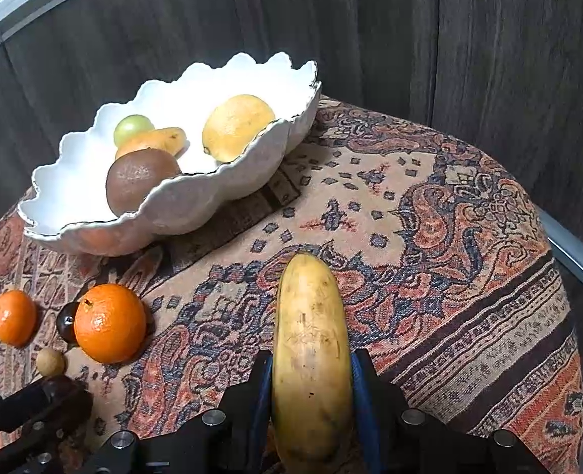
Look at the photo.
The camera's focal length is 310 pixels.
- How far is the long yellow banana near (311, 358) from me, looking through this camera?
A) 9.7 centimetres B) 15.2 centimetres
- A
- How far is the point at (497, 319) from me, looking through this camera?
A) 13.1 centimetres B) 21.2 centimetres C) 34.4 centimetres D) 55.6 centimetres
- A
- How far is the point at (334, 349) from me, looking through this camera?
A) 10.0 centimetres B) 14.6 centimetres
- A
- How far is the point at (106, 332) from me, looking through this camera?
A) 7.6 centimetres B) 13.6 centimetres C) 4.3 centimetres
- B
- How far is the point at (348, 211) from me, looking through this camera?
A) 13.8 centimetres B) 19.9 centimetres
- B
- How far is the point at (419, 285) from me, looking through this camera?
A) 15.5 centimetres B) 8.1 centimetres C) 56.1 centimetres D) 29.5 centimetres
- A
